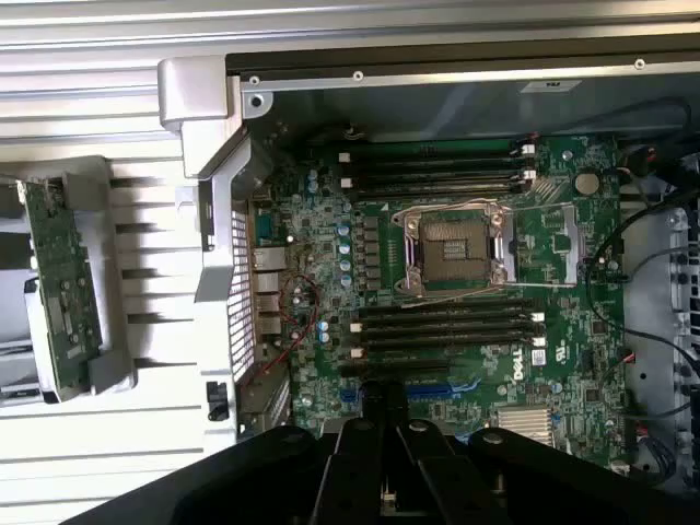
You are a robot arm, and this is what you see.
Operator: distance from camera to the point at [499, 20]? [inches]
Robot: Depth: 14.2 in.
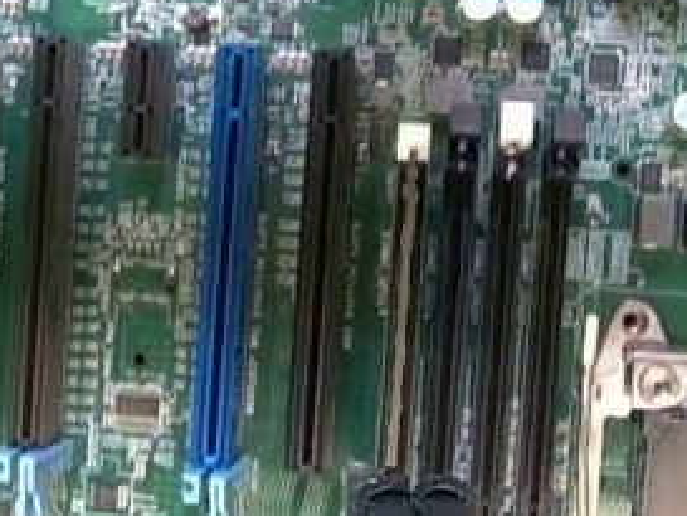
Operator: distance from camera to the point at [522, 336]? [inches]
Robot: Depth: 8.3 in.
